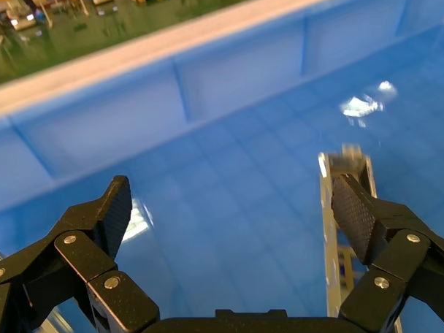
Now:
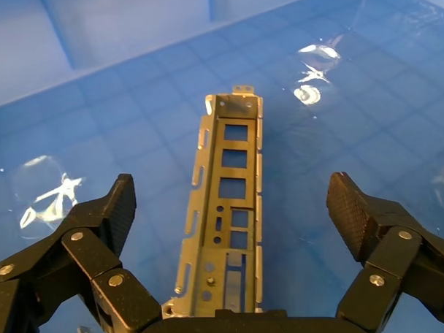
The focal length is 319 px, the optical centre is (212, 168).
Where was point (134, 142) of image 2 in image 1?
[251, 191]
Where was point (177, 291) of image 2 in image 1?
hidden
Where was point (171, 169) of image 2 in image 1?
[288, 217]
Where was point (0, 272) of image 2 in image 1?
on the gripper
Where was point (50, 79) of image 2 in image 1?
[168, 131]
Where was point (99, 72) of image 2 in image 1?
[207, 123]
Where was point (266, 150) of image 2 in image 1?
hidden
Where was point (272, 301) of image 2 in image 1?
out of view
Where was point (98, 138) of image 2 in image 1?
[219, 186]
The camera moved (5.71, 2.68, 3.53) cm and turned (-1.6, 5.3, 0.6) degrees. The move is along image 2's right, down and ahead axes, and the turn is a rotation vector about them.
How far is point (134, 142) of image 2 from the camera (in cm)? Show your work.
Match in image 1: (251, 191)
Lens distortion: small
Corrected for the turn = (251, 191) rotated by (1.6, -5.3, -0.6) degrees = (221, 182)
Parallax in x = 221 - 134 = 87 px
Pixels from centre = 221 - 212 = 9 px
Depth = (focal length · move right - pixels from centre · move ahead) / parallax = (319 · 5.71 - 9 · 3.53) / 87 = (1821.49 - 31.77) / 87 = 1789.72 / 87 = 20.6 cm
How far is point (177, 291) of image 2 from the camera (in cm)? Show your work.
Match in image 1: hidden, so can't triangulate
Estimated depth ≈ 12.3 cm
